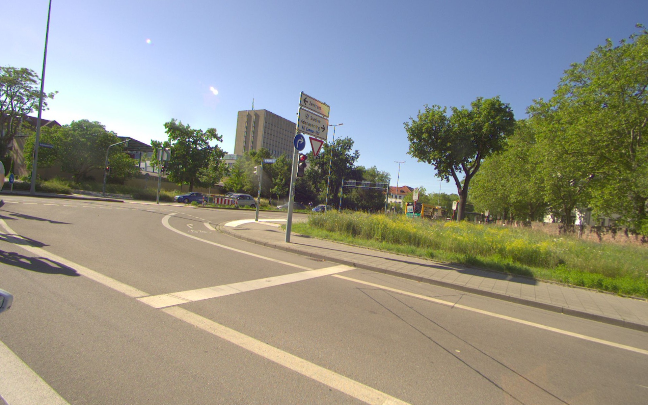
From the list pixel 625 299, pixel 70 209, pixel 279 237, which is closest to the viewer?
pixel 625 299

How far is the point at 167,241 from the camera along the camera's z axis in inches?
397

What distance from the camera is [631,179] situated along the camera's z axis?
92.4 ft

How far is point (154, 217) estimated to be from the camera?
16.0 metres

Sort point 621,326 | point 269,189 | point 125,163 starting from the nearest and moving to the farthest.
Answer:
point 621,326 < point 125,163 < point 269,189

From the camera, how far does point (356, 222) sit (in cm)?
1511

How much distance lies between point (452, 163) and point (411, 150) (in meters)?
3.42

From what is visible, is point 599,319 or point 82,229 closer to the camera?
point 599,319

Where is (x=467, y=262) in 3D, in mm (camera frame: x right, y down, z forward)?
(4719, 1633, 11036)

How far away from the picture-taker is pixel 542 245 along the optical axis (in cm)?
1201

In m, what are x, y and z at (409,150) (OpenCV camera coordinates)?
(6.66, -4.67, 26.46)

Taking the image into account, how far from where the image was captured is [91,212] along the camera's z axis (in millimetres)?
14767

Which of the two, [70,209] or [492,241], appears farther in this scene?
[70,209]

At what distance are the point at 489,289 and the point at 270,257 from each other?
5743 mm

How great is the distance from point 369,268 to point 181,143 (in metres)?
48.2

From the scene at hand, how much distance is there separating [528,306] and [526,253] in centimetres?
500

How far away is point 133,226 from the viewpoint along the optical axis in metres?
12.3

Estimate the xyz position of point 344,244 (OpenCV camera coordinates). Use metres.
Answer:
(0.73, 1.25, 13.12)

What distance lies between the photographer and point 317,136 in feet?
41.2

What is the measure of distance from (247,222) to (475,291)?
43.4 ft

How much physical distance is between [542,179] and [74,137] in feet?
174

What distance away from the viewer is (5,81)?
48587 millimetres
